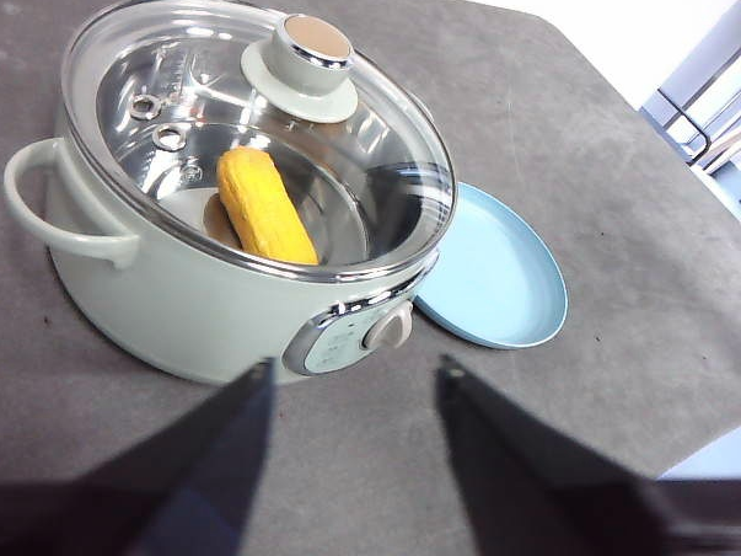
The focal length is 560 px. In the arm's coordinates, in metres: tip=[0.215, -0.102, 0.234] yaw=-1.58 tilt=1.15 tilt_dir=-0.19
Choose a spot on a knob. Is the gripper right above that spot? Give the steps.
Knob: pixel (312, 58)
Where the gripper would land: below the image
Gap right in the image ≈ -0.012 m
Gap up in the image ≈ 0.205 m
Image right, in the arm's axes = (cos(yaw), sin(yaw)) = (cos(-1.58), sin(-1.58)) = (-0.009, -1.000)
Image up, in the arm's axes = (-sin(yaw), cos(yaw)) = (1.000, -0.009)
Move = gap right × image right + gap up × image up = -0.012 × (-0.009, -1.000) + 0.205 × (1.000, -0.009) = (0.205, 0.010) m
Target = tip + move = (0.215, -0.102) + (0.205, 0.010) = (0.420, -0.092) m
Length of the move = √(0.205² + 0.010²) = 0.205 m
Lined up (within 0.02 m)? 0.205 ≥ 0.02, so no
